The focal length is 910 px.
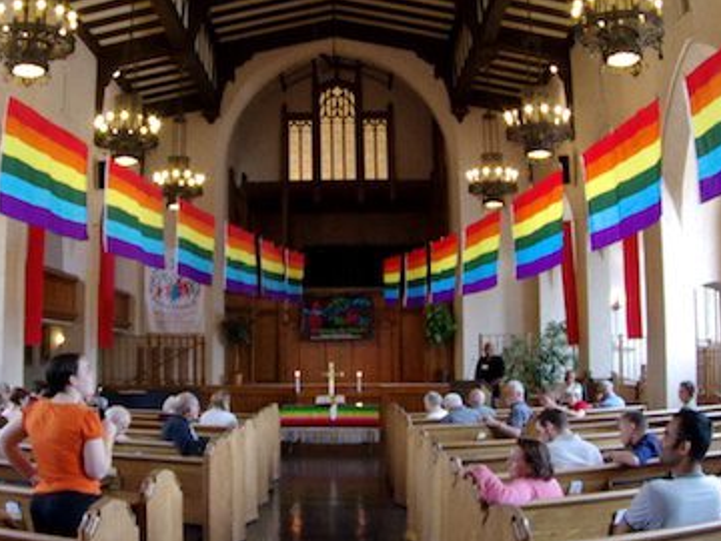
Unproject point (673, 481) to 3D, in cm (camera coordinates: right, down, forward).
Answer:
(111, 76, 337)

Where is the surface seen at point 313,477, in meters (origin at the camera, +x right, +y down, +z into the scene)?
(-0.54, 2.20, 9.62)

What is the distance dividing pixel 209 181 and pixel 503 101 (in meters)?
5.93

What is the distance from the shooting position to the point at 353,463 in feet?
35.8

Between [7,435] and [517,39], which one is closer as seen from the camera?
[7,435]

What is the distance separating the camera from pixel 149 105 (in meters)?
17.3

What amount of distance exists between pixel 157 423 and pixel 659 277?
647 cm

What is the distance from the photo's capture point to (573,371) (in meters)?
13.7

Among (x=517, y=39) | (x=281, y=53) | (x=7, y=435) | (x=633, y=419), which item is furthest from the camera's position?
(x=281, y=53)

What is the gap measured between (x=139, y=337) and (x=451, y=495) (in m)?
13.2

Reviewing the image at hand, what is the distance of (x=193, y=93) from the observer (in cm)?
1764

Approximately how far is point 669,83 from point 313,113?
10506 mm

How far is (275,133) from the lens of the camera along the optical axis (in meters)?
21.4

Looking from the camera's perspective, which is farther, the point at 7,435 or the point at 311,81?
the point at 311,81

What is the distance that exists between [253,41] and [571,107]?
649cm

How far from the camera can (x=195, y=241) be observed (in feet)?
48.8

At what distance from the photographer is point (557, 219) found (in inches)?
509

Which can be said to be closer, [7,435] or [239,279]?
[7,435]

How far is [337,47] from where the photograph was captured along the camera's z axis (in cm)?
1850

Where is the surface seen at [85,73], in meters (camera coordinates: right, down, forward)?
(-4.32, -3.07, 13.73)

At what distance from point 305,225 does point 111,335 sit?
8035 millimetres

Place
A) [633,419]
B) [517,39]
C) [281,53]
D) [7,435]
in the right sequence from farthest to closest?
1. [281,53]
2. [517,39]
3. [633,419]
4. [7,435]

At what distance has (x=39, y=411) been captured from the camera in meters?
3.67
